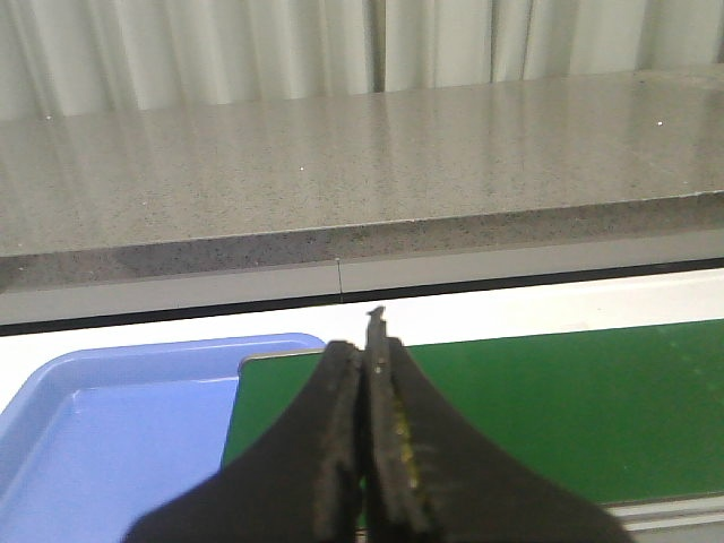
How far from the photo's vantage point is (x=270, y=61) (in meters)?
1.10

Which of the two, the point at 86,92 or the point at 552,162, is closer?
the point at 552,162

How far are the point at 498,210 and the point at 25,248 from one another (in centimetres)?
48.1

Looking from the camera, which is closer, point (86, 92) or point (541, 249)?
point (541, 249)

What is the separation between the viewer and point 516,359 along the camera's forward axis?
0.40 metres

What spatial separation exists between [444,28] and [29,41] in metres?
0.79

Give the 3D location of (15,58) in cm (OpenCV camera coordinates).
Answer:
(-67.1, -36.3, 107.8)

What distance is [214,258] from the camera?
0.57 meters

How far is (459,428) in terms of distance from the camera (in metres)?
0.08

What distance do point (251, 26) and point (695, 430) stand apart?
1006 mm

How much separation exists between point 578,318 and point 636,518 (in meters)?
0.27

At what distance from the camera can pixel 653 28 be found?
113.4cm

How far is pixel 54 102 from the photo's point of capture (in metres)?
1.10

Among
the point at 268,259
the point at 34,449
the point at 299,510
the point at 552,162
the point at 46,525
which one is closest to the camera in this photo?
the point at 299,510

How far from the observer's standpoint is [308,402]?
0.287 ft

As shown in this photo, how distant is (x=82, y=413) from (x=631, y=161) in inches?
25.18

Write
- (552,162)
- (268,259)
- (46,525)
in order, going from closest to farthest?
(46,525) → (268,259) → (552,162)

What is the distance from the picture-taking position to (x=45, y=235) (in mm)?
589

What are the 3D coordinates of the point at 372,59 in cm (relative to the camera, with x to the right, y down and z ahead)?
(1.9, -37.3, 110.9)

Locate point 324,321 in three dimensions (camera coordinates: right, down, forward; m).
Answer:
(-0.040, 0.078, 0.572)

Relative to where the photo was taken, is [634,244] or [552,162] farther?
[552,162]

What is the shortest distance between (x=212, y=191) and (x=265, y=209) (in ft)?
0.33

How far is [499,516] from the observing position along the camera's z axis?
0.06m
